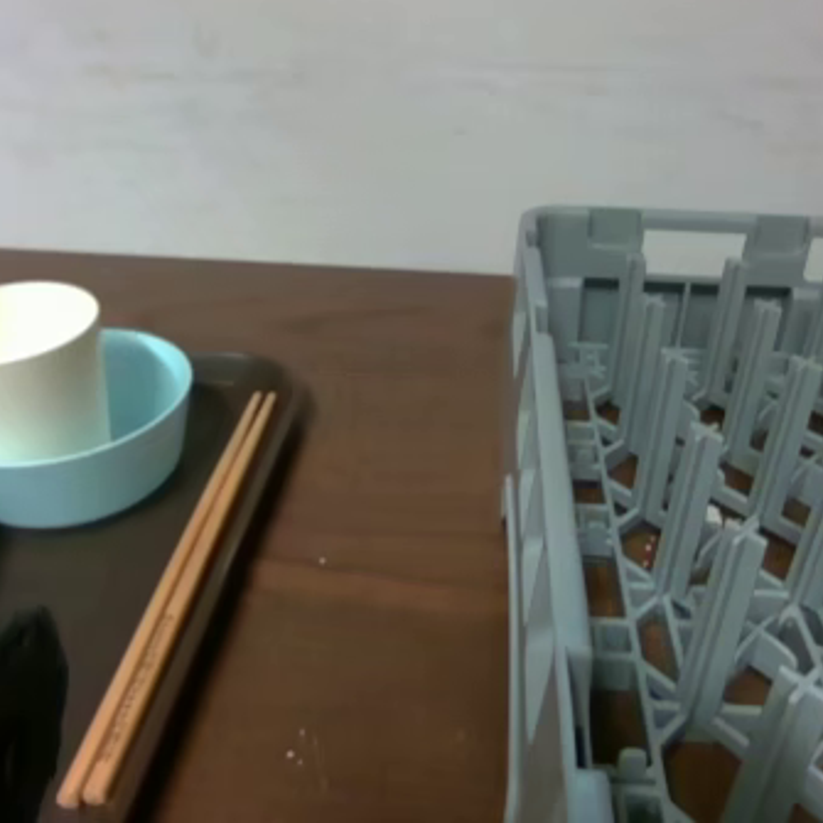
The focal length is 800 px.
<question>If the white cup were pushed a little toward the right edge of the frame, would it get farther from the centre?</question>
<answer>no</answer>
<question>Suppose the robot wants the white cup dead centre in its view. Should it rotate the camera right or left?</question>
<answer>left</answer>
